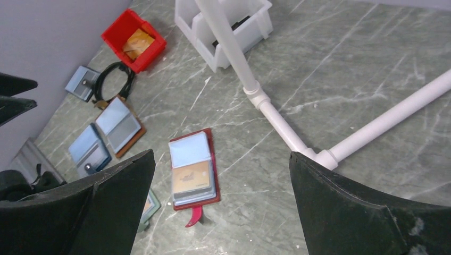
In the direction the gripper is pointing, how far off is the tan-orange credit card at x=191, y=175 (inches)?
about 5.8 inches
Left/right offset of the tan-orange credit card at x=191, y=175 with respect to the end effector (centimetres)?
left 7.3 centimetres
